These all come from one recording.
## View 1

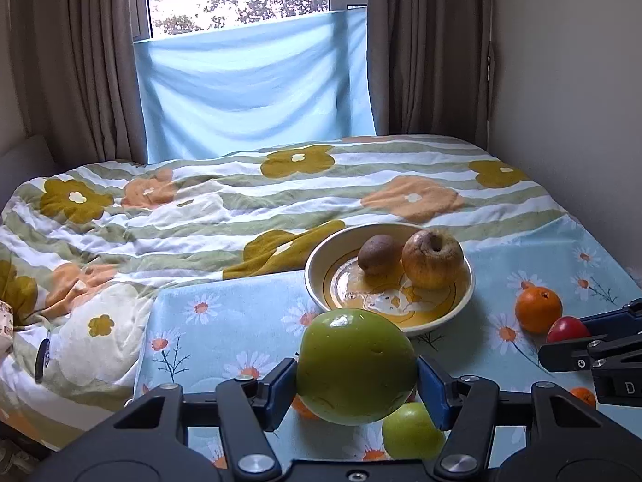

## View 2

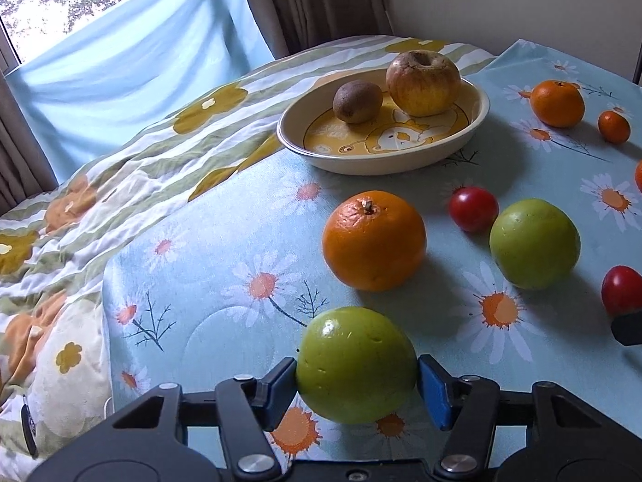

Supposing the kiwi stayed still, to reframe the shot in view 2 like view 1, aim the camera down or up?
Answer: up
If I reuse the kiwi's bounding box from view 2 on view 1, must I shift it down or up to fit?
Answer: down
